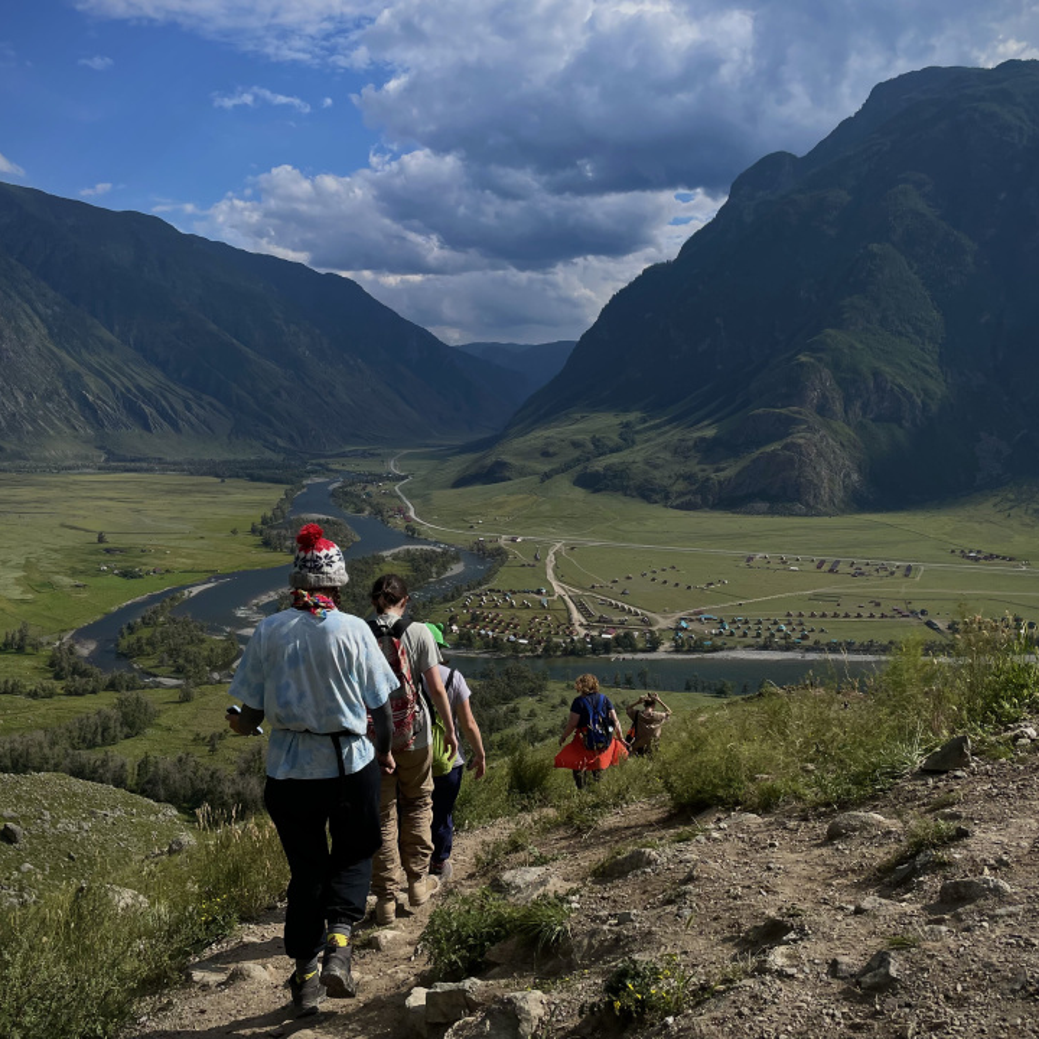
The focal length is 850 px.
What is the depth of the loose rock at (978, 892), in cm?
433.2
